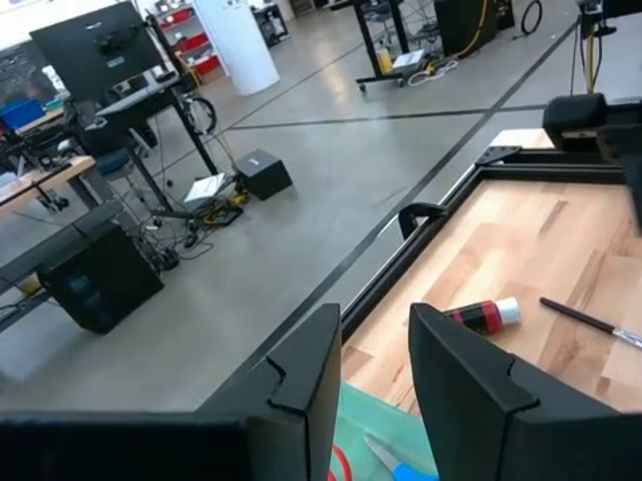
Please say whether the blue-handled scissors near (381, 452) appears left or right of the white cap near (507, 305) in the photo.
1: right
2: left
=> 2
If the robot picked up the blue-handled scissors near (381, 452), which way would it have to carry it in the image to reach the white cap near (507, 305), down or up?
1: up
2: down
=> 1
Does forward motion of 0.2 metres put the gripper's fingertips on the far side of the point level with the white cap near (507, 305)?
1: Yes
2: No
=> 2
